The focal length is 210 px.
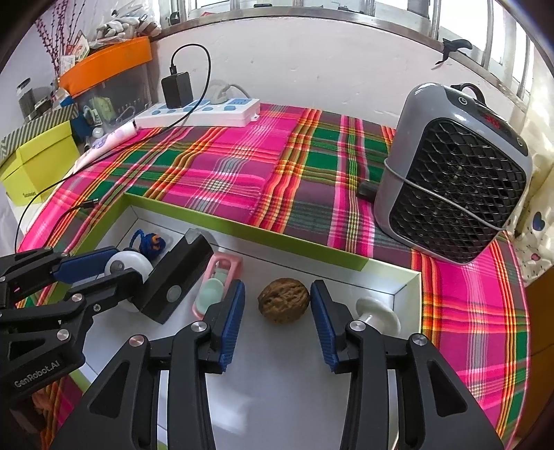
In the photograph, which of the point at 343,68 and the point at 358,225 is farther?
the point at 343,68

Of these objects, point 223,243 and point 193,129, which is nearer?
point 223,243

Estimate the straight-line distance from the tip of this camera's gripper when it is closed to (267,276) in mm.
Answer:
17

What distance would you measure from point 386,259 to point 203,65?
1.744 feet

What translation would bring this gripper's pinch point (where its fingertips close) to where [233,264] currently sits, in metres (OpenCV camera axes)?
(-0.027, -0.017, -0.002)

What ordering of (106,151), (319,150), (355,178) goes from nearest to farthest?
(355,178) < (319,150) < (106,151)

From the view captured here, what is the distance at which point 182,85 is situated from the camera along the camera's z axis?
282 millimetres

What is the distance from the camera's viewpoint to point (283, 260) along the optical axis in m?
0.142

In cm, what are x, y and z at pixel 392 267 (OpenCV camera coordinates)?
(6.8, 2.1, 11.0)

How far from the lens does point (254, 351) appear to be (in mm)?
114

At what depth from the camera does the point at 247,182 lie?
0.207 metres

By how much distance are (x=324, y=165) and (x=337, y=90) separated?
0.838ft

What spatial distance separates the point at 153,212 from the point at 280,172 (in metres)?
0.131

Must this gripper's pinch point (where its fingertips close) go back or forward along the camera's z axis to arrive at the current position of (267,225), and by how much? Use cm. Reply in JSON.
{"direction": "forward", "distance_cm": 4.5}

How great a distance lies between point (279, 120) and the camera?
306 mm

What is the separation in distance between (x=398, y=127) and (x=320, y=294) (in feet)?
0.395

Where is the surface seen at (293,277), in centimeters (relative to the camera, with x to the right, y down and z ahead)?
(1.2, 3.1, 14.3)

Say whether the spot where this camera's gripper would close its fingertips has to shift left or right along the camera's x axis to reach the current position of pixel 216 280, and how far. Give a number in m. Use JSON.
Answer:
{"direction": "left", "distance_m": 0.035}

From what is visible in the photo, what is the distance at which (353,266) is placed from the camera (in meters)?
0.122

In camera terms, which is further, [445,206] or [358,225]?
[358,225]

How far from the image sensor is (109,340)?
10.7 centimetres

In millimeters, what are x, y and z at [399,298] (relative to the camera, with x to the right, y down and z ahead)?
(84, 45, 122)

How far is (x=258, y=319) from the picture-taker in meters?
0.126

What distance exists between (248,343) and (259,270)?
0.051 metres

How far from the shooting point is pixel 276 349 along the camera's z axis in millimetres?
115

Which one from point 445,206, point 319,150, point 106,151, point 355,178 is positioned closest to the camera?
point 445,206

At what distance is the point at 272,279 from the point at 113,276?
10.4cm
